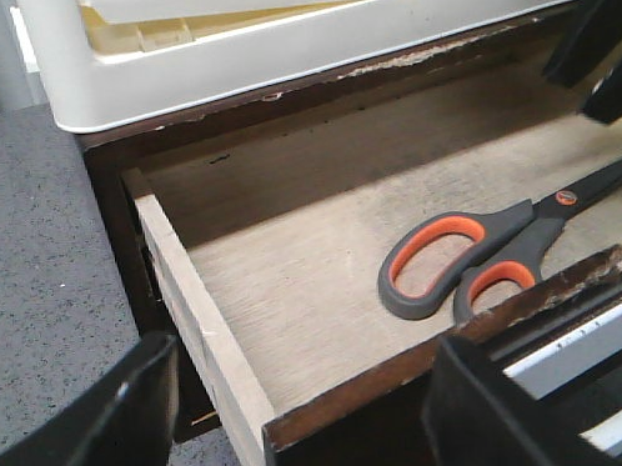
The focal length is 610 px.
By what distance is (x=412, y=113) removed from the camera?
42.2 centimetres

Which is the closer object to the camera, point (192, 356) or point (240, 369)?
point (240, 369)

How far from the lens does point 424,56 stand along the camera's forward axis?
0.295 meters

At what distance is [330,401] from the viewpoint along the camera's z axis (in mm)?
175

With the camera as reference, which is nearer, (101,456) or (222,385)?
(101,456)

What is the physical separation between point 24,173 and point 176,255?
0.438 m

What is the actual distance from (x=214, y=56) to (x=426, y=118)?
200mm

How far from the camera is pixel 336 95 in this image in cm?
28.5

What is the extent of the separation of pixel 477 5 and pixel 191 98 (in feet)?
0.494

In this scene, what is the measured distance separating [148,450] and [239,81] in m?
0.198

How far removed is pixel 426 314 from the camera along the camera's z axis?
29.5 cm

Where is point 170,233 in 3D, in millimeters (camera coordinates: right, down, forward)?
(-58, 0, 255)

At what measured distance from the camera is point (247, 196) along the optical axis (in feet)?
1.198

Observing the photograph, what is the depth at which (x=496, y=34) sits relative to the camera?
12.12 inches

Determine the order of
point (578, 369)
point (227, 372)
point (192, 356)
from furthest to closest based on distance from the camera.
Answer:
point (192, 356) > point (578, 369) > point (227, 372)

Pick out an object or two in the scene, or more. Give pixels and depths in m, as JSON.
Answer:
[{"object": "white plastic tray", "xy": [219, 53], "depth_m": 0.256}, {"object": "scissors", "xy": [492, 257], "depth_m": 0.311}]

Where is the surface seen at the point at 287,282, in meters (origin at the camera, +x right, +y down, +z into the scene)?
(-0.012, 0.026, 0.317)

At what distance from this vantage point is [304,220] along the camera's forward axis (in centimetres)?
35.0
